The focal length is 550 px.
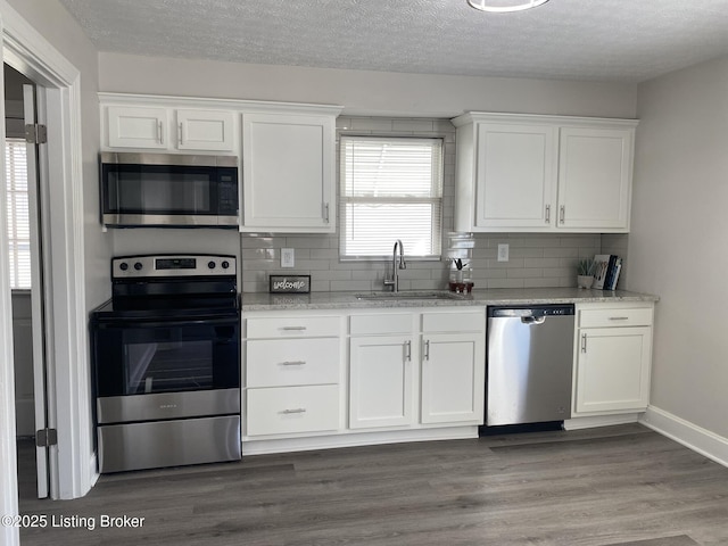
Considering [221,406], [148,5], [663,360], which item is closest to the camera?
[148,5]

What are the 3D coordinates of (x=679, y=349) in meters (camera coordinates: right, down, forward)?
(1.99, 0.49, 3.49)

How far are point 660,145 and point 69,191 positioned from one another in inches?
138

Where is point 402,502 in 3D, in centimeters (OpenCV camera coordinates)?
(19, 111, 268)

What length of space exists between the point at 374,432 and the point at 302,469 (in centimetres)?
54

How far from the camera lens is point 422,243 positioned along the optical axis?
396 centimetres

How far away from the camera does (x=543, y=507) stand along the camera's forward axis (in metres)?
2.64

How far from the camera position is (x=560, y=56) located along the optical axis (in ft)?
10.5

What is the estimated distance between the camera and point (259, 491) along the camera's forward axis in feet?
9.09

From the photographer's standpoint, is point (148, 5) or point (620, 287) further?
point (620, 287)

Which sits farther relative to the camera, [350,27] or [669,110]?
[669,110]

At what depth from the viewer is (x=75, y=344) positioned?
264 cm

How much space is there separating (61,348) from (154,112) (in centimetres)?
142

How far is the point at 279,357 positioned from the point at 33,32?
6.30 ft

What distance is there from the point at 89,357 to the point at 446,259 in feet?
7.77

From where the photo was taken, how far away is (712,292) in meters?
3.23

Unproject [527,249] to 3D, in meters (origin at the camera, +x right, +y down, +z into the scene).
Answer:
(1.20, -0.17, 4.06)

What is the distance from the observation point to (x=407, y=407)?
3352 mm

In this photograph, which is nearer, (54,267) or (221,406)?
(54,267)

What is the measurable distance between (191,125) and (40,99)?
0.86 metres

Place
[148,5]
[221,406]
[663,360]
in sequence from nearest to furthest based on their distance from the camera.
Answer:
1. [148,5]
2. [221,406]
3. [663,360]

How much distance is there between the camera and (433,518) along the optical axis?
99.8 inches

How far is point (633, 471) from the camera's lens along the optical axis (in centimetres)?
304
